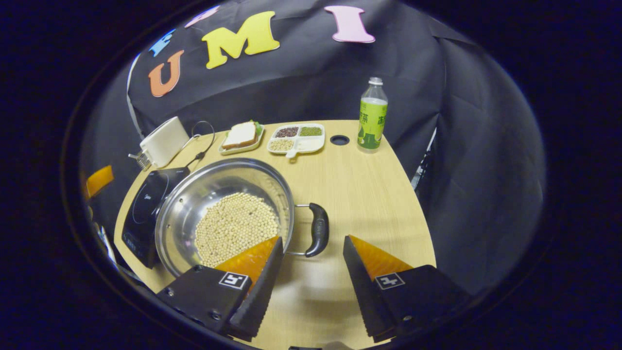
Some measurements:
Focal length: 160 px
Can you tell how far point 253,156 is from the camera? (Unit: millimeters)
=> 425 mm
quick q: point 191,161 under 900 mm from the cam? Write 1 for yes and 0 for no.
=> 1
How far away does point 319,259 sit from the point where this was shot? (Unit: millimeters)
=> 212 mm
Seen from the camera, which is farther off, point 277,258 or point 334,226?
=> point 334,226
